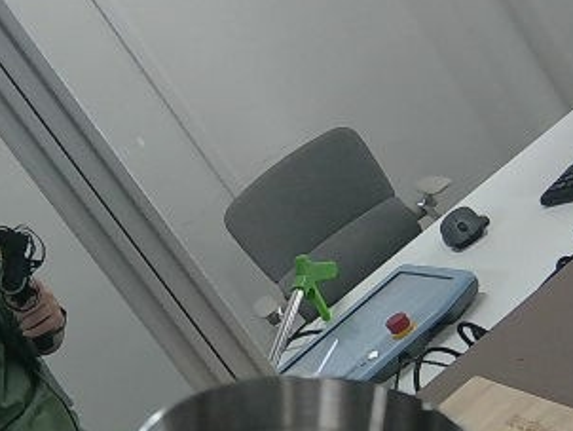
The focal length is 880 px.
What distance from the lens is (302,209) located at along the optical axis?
2.36 m

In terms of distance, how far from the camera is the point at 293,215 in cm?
236.0

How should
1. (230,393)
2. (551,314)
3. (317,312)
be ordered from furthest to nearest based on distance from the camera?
(317,312)
(551,314)
(230,393)

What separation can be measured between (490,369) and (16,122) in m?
0.42

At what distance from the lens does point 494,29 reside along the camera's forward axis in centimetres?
270.6

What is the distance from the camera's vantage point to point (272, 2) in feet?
8.94

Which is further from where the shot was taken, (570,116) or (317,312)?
(570,116)

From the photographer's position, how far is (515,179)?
4.832ft

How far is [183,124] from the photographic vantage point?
263.2cm

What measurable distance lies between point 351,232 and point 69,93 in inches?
68.94

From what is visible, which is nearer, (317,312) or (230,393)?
(230,393)

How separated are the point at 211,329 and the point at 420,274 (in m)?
0.62

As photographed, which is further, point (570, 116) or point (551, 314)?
point (570, 116)

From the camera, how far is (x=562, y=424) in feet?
1.84

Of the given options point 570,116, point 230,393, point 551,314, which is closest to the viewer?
point 230,393

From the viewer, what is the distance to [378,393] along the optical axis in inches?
7.84

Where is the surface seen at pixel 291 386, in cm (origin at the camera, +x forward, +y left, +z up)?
(20.3, -0.1, -4.0)

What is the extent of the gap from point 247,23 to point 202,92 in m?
0.25

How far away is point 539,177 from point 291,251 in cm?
104.6

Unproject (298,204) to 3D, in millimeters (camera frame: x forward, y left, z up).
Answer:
(2361, -32, 29)

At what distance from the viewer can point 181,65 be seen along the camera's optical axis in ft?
8.65

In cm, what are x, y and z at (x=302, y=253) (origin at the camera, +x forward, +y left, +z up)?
(236.8, -4.3, -10.2)
